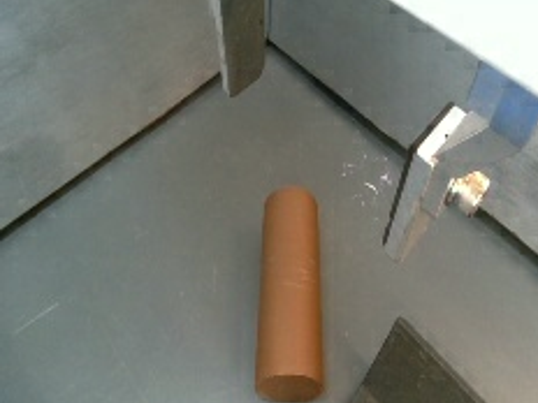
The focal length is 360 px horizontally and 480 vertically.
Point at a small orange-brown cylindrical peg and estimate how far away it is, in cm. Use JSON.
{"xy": [288, 364], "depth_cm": 19.7}
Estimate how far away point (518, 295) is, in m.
0.262
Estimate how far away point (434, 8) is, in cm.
7.1
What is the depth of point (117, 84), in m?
0.314
